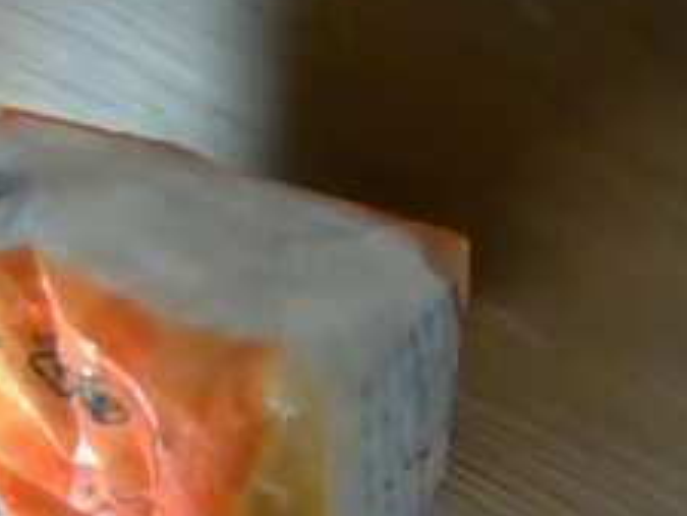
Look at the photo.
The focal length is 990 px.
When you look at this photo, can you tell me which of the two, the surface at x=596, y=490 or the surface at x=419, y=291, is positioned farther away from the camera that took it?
surface at x=596, y=490
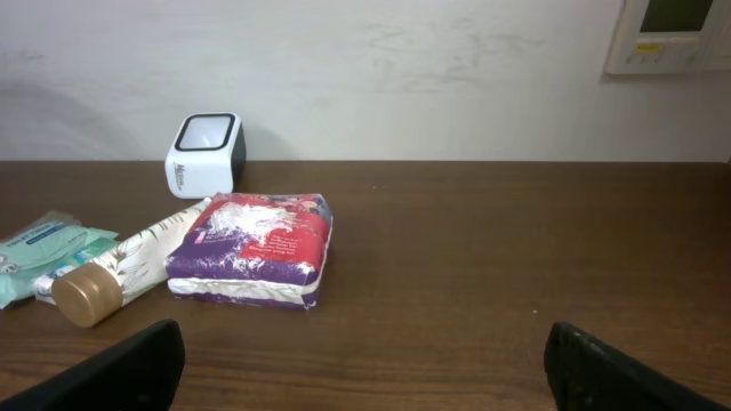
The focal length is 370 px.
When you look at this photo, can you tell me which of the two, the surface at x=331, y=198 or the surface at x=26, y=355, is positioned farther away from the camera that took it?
surface at x=331, y=198
